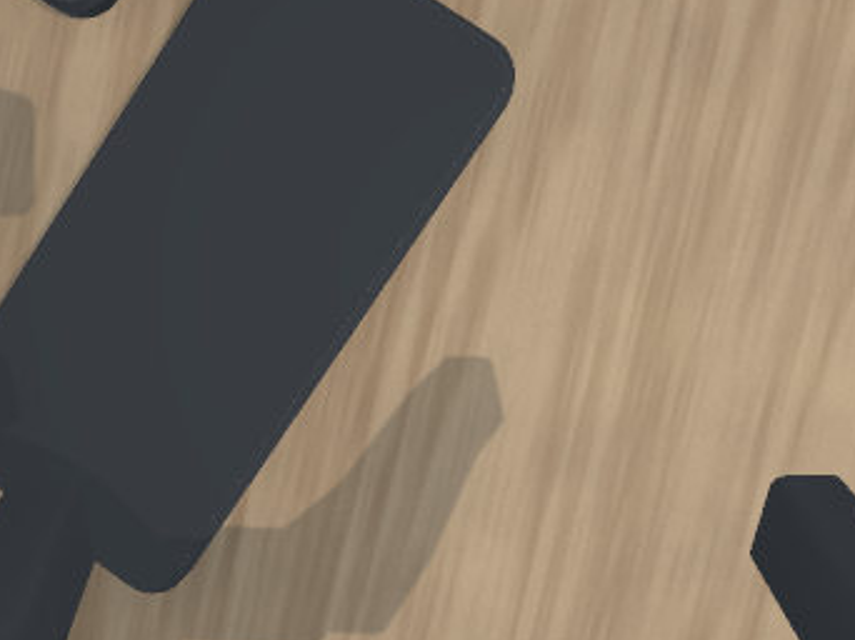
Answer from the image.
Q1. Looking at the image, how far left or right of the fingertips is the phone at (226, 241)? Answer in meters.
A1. 0.036 m to the left

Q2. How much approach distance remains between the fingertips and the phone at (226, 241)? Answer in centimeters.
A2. approx. 8.5 cm

